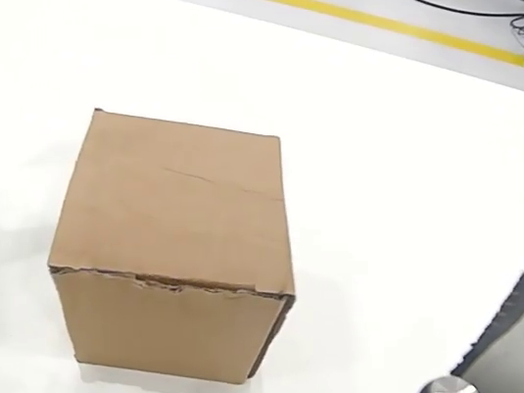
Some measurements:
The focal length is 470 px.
Q1. How broad is the carton @ 173,249, in centimeters? Format: JSON
A1. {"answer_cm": 8.3}

